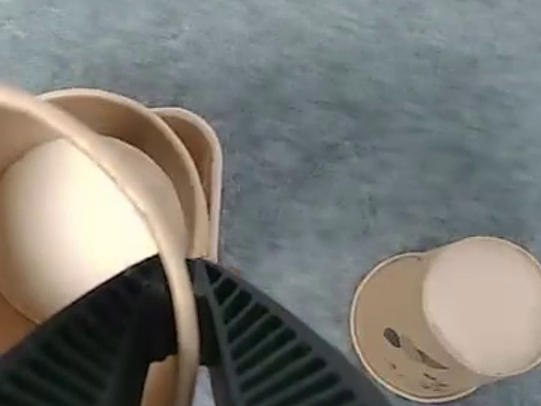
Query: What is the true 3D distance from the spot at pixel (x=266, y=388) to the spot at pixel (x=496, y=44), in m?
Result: 0.342 m
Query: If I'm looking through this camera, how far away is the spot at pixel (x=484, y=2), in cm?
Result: 40.0 cm
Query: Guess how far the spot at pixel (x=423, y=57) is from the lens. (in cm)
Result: 39.0 cm
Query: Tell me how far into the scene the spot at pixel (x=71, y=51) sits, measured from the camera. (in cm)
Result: 40.1 cm
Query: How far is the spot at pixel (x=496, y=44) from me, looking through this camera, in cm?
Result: 39.2 cm
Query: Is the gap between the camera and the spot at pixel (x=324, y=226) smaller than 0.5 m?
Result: yes
